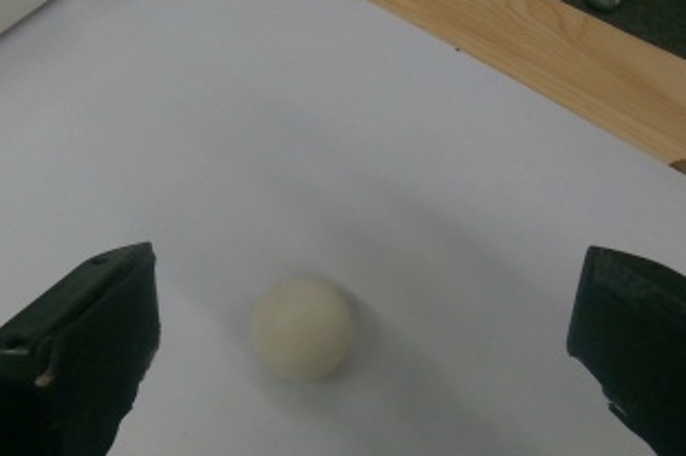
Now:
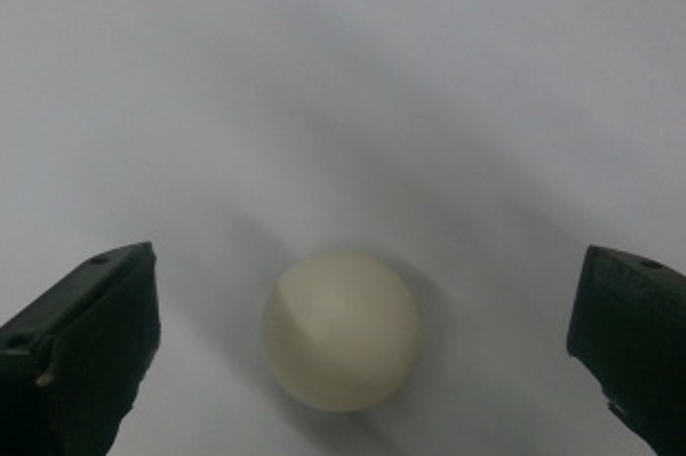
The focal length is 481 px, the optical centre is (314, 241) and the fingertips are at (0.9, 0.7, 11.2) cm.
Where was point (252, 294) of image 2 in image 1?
[238, 308]
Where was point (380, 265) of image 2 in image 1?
[330, 290]
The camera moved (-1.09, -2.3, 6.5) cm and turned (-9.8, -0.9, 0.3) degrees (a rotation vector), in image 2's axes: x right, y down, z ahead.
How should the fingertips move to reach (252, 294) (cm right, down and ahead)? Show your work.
Same point in image 1: (238, 308)
Lens distortion: small
Corrected for the turn = (238, 308) rotated by (9.8, 0.9, -0.3) degrees = (247, 226)
Parallax in y = 226 − 294 = -68 px
Pixels from centre = 226 − 241 = -15 px
Depth = (focal length × move down − pixels from centre × move ahead) / parallax = (481 × (-2.3) − (-15) × 6.5) / (-68) = (-1106.3 − (-97.5)) / (-68) = -1008.8 / (-68) = 14.8 cm
Right of the camera = (x − centre x) × depth / focal length = (252 − 314) × 14.8 / 481 = -1.9 cm
Down from the camera = (y − centre y) × depth / focal length = (294 − 241) × 14.8 / 481 = 1.6 cm
Offset = (right, down, depth) − fingertips = (-1.9, 1.6, 14.8) − (0.9, 0.7, 11.2) = (-2.8, 0.9, 3.6) cm
Between the fingers? no
